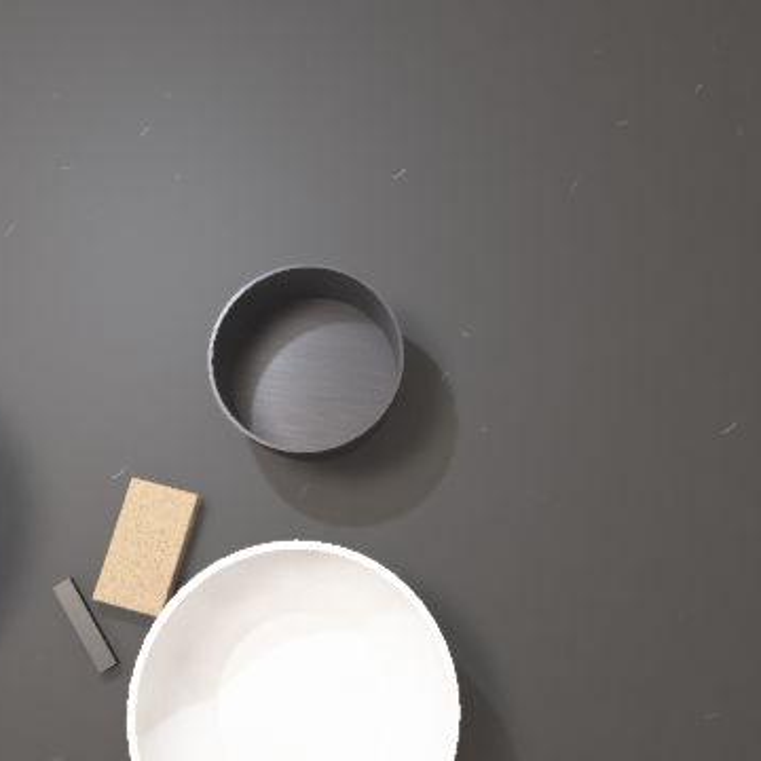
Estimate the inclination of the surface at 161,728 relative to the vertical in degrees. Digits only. 31
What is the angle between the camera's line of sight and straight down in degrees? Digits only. 15
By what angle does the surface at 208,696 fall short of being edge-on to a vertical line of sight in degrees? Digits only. 52
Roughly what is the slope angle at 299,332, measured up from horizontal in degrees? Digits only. 0
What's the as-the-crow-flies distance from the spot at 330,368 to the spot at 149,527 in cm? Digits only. 16.0
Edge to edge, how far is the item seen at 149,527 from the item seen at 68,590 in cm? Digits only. 0.7
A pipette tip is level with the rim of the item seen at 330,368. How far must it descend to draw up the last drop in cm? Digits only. 5.1
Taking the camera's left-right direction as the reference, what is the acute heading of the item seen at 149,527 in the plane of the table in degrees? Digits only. 75
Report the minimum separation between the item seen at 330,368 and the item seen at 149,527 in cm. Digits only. 5.1
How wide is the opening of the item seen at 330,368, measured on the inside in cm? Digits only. 12.0
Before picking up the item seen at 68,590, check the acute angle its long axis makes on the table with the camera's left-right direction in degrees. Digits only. 57
